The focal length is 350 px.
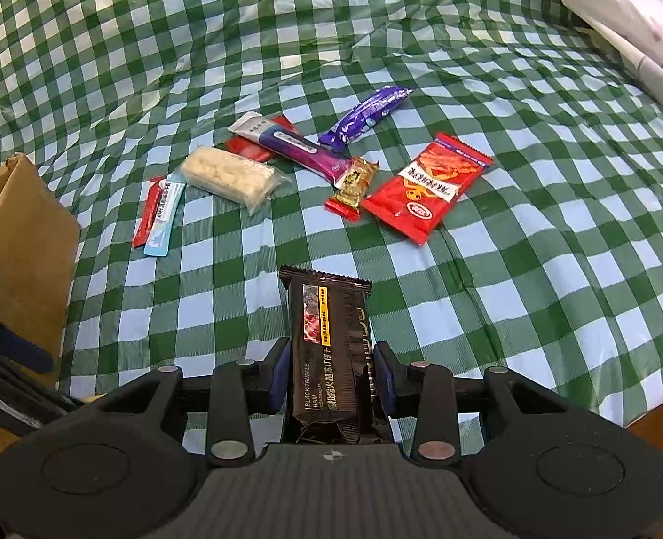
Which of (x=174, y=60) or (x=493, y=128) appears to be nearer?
(x=493, y=128)

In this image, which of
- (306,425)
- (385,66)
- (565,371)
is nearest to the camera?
(306,425)

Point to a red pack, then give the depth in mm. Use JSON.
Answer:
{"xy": [429, 186], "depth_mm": 294}

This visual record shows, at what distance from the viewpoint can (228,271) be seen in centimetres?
28.4

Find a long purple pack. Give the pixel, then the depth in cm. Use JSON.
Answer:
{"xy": [297, 150], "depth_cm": 33.7}

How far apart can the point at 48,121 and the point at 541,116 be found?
79.8 centimetres

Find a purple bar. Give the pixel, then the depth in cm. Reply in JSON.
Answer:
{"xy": [368, 113], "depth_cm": 34.7}

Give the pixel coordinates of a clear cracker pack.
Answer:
(232, 178)

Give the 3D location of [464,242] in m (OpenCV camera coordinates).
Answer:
(0.105, -0.021, 0.264)

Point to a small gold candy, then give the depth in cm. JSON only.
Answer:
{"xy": [354, 183], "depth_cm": 30.7}

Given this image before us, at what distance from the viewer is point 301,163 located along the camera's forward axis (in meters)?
0.34

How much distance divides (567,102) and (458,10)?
0.849 ft

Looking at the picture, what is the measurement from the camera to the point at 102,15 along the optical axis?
1.217 feet

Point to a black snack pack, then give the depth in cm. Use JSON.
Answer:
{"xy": [330, 327], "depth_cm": 14.0}

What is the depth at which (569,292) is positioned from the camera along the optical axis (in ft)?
0.72

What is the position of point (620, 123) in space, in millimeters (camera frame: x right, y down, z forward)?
(398, -200, 330)

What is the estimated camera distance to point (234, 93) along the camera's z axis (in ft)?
1.47

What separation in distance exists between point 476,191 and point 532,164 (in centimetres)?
8.1

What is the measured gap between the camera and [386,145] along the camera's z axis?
1.122ft

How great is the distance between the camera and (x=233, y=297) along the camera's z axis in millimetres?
268

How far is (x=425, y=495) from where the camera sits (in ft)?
0.15

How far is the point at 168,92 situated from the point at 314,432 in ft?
1.81

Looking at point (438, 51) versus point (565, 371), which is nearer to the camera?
point (565, 371)
